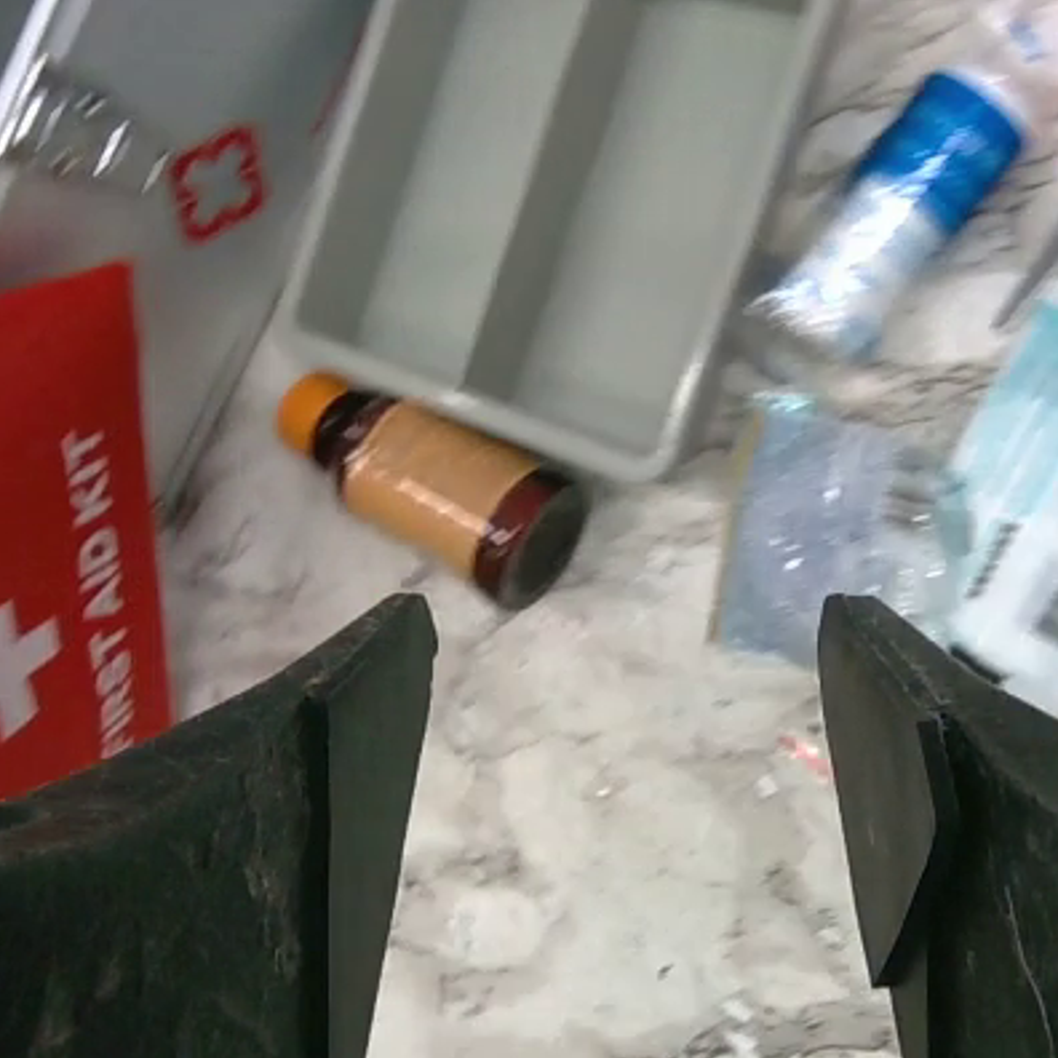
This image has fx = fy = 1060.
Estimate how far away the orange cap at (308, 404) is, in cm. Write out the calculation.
True size ≈ 2.4 cm
Edge pixels: (285, 441), (327, 376)
Apparent size = √((327 − 285)² + (441 − 376)²) = 77 px
Depth = focal length × true size / apparent size = 1060 × 2.4 / 77 = 33.0 cm
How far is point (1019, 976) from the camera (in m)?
0.071
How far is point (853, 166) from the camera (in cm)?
28.5
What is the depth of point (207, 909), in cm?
7.5
